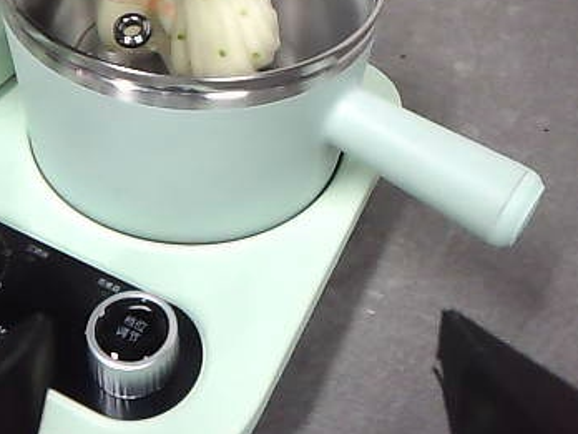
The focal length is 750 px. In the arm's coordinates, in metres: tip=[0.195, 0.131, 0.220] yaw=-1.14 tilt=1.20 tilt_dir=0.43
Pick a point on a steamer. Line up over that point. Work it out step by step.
Steamer: pixel (183, 135)
Spot straight below the gripper: below the picture
Gap right in the picture ~ -0.022 m
Gap up in the picture ~ 0.136 m
Picture right, in the arm's axes = (cos(yaw), sin(yaw)) = (cos(-1.14), sin(-1.14)) = (0.418, -0.909)
Picture up, in the arm's axes = (-sin(yaw), cos(yaw)) = (0.909, 0.418)
Move = gap right * picture right + gap up * picture up = -0.022 * (0.418, -0.909) + 0.136 * (0.909, 0.418) = (0.114, 0.077) m
Target = tip + move = (0.195, 0.131) + (0.114, 0.077) = (0.309, 0.208) m
Distance to move = sqrt(0.114**2 + 0.077**2) = 0.138 m
Already lined up (within 0.02 m)? 0.138 >= 0.02, so no
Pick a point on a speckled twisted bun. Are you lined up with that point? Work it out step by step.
Speckled twisted bun: pixel (216, 12)
Spot straight below the gripper: below the picture
Gap right in the picture ~ -0.013 m
Gap up in the picture ~ 0.197 m
Picture right, in the arm's axes = (cos(yaw), sin(yaw)) = (cos(-1.14), sin(-1.14)) = (0.418, -0.909)
Picture up, in the arm's axes = (-sin(yaw), cos(yaw)) = (0.909, 0.418)
Move = gap right * picture right + gap up * picture up = -0.013 * (0.418, -0.909) + 0.197 * (0.909, 0.418) = (0.174, 0.094) m
Target = tip + move = (0.195, 0.131) + (0.174, 0.094) = (0.369, 0.225) m
Distance to move = sqrt(0.174**2 + 0.094**2) = 0.198 m
Lined up (within 0.02 m)? 0.198 >= 0.02, so no
